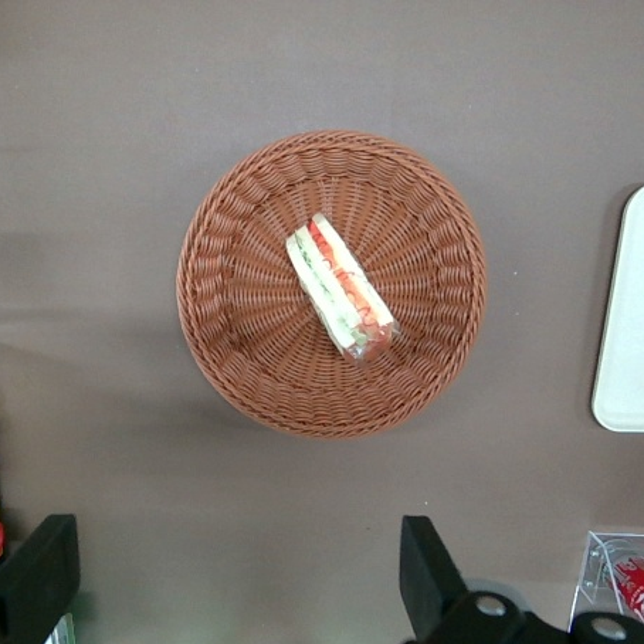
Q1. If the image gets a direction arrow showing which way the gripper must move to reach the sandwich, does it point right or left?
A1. right

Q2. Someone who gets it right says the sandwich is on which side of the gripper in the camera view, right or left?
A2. right

